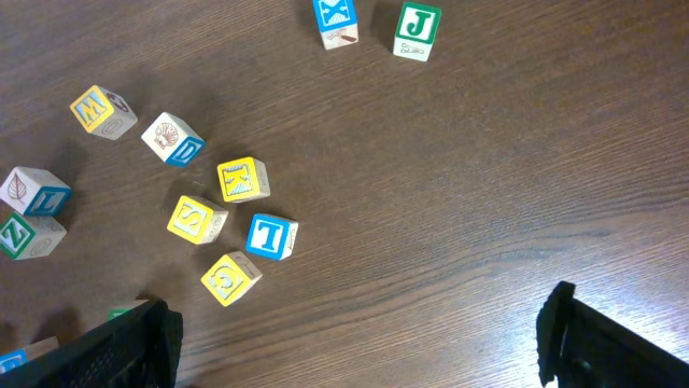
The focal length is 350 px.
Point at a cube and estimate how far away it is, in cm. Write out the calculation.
Position in the image: (233, 275)
Edge pixels: (213, 295), (248, 260)
Apparent size = √((248 - 213)² + (295 - 260)²) = 49 px
Actual size ≈ 3.7 cm
Depth = focal length × actual size / apparent size = 350 × 3.7 / 49 = 26.4 cm
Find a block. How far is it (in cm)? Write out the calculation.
Position in the image: (103, 113)
Edge pixels: (85, 129), (122, 98)
Apparent size = √((122 - 85)² + (129 - 98)²) = 48 px
Actual size ≈ 4.2 cm
Depth = focal length × actual size / apparent size = 350 × 4.2 / 48 = 30.6 cm
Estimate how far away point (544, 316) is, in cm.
9.2
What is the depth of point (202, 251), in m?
0.31
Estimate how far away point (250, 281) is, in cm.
27.2
